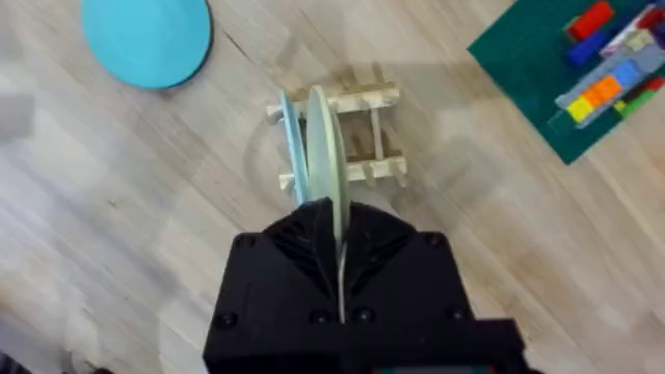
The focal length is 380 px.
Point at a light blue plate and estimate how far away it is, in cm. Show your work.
Position in the image: (149, 35)
Opposite edges: (88, 44), (210, 44)
Span in pixels = 210 - 88 = 122 px
Actual span ≈ 11.1 cm
Distance = focal length * actual span / span in pixels = 380 * 11.1 / 122 = 34.6 cm
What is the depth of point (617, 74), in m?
0.30
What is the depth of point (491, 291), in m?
0.43
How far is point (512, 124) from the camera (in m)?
0.38
